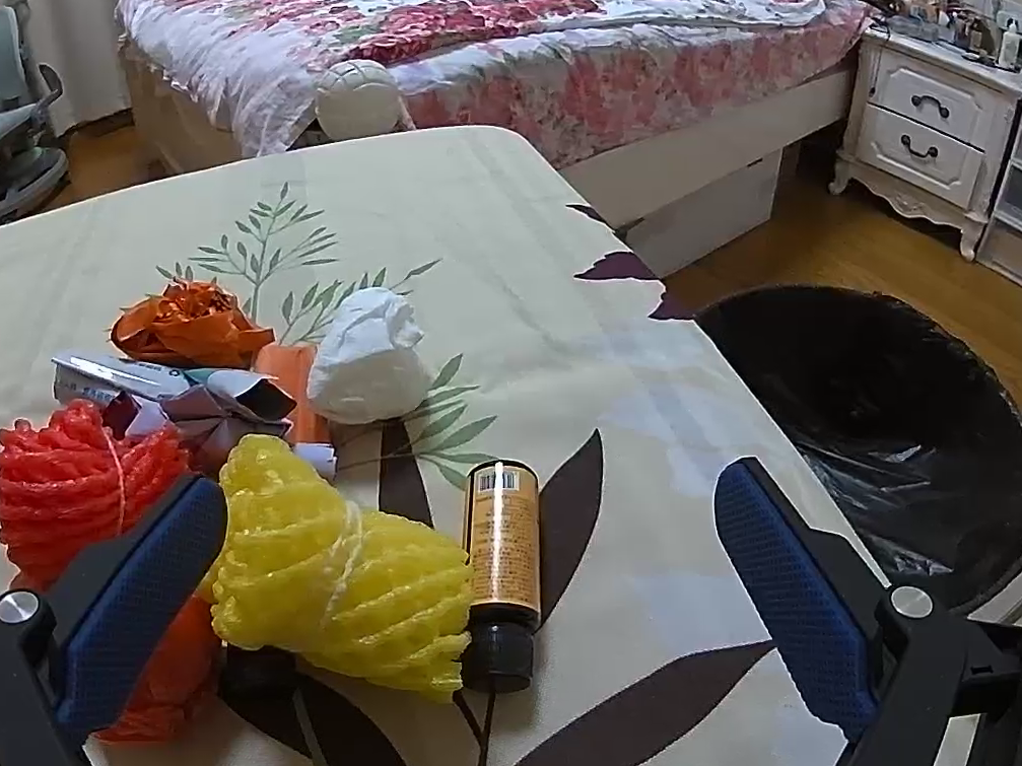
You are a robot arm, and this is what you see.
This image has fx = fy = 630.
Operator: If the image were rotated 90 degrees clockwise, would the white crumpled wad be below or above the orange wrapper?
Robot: below
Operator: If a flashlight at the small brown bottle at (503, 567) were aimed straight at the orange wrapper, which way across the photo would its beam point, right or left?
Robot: left
